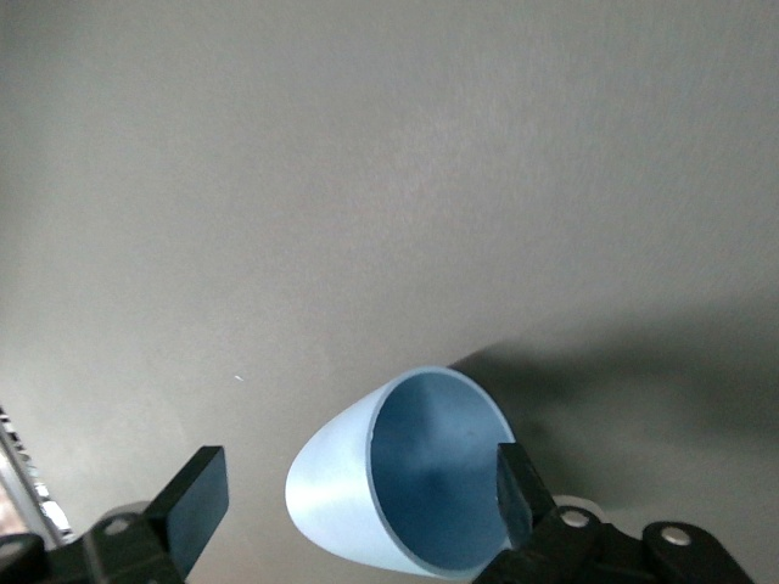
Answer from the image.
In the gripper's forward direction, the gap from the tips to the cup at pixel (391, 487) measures 55 mm.
